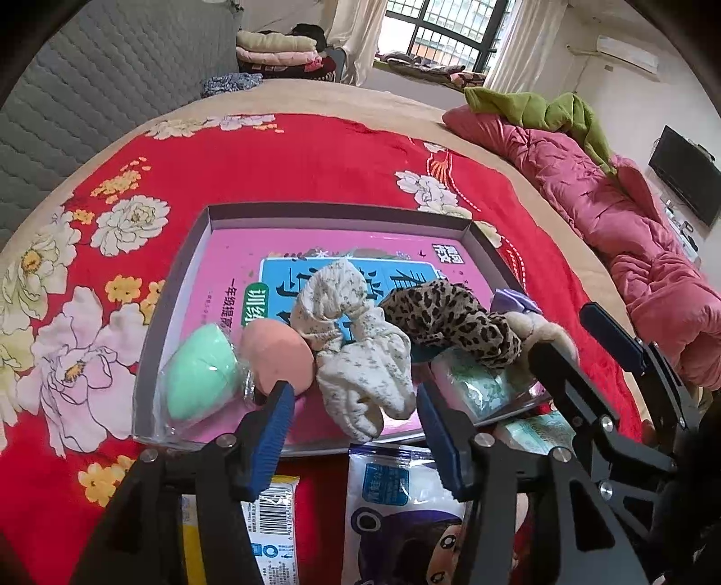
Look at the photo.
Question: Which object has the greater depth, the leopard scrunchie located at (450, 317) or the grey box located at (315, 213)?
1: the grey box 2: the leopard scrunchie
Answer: 1

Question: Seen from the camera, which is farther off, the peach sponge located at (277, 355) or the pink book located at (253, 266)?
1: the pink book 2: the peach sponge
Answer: 1

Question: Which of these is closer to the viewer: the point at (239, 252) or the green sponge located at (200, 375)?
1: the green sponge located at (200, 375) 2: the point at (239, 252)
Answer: 1

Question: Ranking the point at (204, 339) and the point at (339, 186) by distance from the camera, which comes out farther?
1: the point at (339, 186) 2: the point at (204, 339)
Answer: 1

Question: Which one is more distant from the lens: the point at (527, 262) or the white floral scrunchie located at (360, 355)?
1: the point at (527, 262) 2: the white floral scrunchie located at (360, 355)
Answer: 1

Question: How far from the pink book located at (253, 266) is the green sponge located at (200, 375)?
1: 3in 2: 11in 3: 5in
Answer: 3

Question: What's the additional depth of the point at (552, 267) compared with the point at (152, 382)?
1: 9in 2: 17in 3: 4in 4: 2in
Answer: 1

